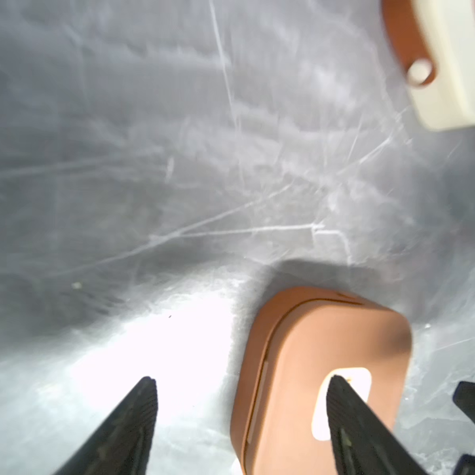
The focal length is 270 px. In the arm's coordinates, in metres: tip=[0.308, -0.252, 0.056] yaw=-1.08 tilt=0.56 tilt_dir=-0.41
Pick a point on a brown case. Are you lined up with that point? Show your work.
Brown case: at (319, 330)
Where the gripper would land: (207, 331)
Offset right in the picture ≈ 0.045 m
Offset up in the picture ≈ 0.004 m
Picture right, in the arm's axes = (cos(yaw), sin(yaw)) = (cos(-1.08), sin(-1.08)) = (0.471, -0.882)
Picture up, in the arm's axes = (-sin(yaw), cos(yaw)) = (0.882, 0.471)
Move = offset right × picture right + offset up × picture up = 0.045 × (0.471, -0.882) + 0.004 × (0.882, 0.471) = (0.025, -0.038) m
Goal = tip + move = (0.308, -0.252) + (0.025, -0.038) = (0.333, -0.290) m
Distance to move = √(0.025² + (-0.038)²) = 0.045 m
Lined up (within 0.02 m)? 0.045 ≥ 0.02, so no
